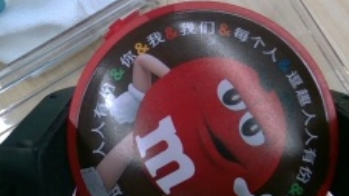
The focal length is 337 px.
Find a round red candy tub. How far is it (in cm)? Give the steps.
Location: (204, 133)
Opposite edges: (70, 135), (335, 135)
Span in pixels = 335 - 70 = 265 px
True span ~ 6.0 cm
Distance from the camera = focal length * true span / span in pixels = 337 * 6.0 / 265 = 7.6 cm
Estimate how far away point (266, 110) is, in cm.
7.4
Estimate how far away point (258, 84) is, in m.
0.074
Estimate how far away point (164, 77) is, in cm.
7.4
